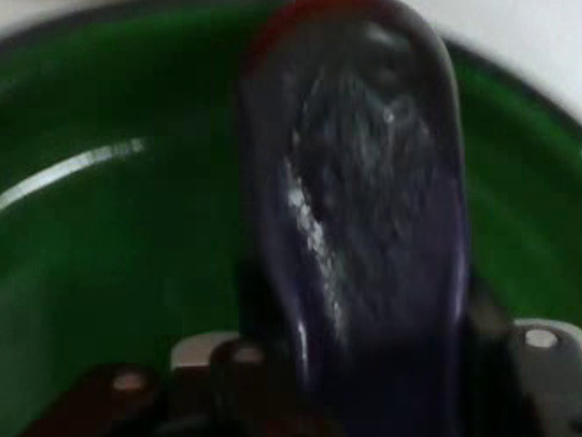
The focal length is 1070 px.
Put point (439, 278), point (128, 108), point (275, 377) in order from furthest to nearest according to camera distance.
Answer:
point (128, 108) > point (439, 278) > point (275, 377)

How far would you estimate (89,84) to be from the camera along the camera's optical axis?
22.1 cm

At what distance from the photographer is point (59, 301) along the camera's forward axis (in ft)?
0.75

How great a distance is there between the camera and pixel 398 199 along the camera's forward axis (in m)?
0.17

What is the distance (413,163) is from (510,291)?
0.265ft

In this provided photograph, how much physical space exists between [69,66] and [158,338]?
0.202 feet

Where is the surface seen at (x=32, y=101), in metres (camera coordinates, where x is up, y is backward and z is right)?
(0.024, -0.219, -0.054)

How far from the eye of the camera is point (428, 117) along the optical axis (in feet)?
0.56

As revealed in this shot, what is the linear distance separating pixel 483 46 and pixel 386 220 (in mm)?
86

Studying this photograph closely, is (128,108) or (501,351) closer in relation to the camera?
(501,351)

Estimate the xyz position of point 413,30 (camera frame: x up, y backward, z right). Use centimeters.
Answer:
(3.0, -17.2, 1.9)

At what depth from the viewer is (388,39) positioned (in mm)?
170

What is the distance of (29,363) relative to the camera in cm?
22.8

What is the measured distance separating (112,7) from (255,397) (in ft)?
0.38

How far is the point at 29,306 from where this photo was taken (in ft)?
0.75

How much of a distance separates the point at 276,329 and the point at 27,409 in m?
0.08

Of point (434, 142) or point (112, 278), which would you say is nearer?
point (434, 142)

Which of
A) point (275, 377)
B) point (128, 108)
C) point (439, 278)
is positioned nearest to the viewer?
point (275, 377)

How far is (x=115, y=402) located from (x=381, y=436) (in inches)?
1.85

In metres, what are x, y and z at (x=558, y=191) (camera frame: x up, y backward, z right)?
(0.006, -0.238, 0.057)

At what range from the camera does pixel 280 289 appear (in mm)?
167

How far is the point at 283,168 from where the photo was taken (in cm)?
16.8

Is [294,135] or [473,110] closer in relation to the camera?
[294,135]
